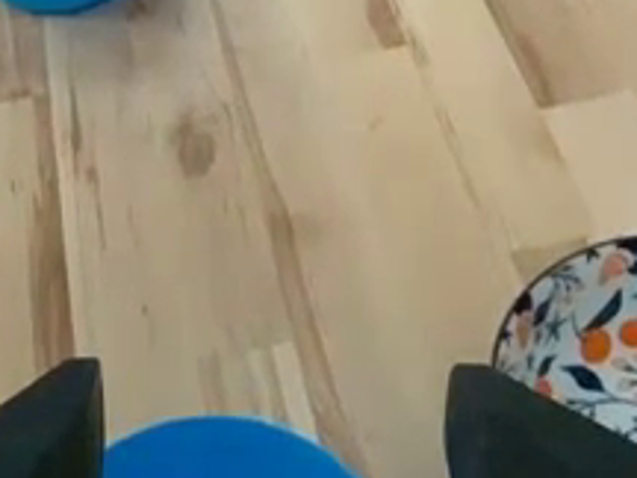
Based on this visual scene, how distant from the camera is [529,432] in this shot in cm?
9.0

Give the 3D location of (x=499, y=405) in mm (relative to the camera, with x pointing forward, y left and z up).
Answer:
(97, -17, -16)

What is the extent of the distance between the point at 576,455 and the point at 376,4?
1.420ft

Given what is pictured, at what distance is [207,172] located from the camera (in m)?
0.435

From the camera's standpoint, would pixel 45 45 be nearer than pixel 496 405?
No

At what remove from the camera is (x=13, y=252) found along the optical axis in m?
0.413

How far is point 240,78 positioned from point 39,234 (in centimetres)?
12.6

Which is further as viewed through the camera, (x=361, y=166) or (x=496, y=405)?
(x=361, y=166)

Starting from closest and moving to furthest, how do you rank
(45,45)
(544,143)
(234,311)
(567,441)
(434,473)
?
(567,441) < (434,473) < (234,311) < (544,143) < (45,45)

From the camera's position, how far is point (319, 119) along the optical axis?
1.478ft

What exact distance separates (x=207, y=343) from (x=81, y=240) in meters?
0.080

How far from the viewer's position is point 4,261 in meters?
0.410

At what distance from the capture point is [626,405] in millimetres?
363

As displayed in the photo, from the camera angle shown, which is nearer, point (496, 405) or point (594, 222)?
point (496, 405)

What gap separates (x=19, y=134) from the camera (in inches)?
17.84

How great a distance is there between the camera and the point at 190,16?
49.5 cm

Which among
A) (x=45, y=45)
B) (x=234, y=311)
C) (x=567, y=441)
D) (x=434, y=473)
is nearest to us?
(x=567, y=441)

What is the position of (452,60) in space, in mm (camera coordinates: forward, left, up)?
(470, -63, 86)

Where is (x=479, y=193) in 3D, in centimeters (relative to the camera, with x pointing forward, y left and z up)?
(42.3, -6.8, 2.0)

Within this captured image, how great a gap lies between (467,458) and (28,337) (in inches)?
12.50

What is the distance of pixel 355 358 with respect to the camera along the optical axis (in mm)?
379

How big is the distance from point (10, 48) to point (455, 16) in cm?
23.0

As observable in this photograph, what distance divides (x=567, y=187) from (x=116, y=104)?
0.213 metres
